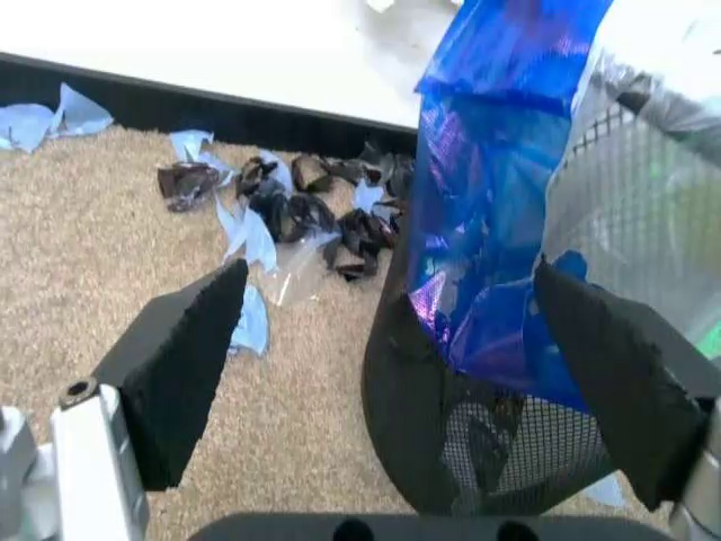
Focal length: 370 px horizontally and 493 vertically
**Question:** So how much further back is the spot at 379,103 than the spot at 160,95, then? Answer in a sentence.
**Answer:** That's about 76 mm.

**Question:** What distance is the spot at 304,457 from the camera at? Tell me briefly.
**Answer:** Roughly 300 mm.

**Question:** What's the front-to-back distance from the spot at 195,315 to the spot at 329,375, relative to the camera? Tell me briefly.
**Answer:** About 248 mm.

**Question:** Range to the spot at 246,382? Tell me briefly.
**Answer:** Roughly 314 mm from the viewpoint.

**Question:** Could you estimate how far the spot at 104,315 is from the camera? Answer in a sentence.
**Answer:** I'd say 305 mm.

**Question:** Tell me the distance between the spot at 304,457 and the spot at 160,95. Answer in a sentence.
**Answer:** My estimate is 324 mm.

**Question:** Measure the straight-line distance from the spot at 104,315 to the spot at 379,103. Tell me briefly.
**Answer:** Just about 349 mm.

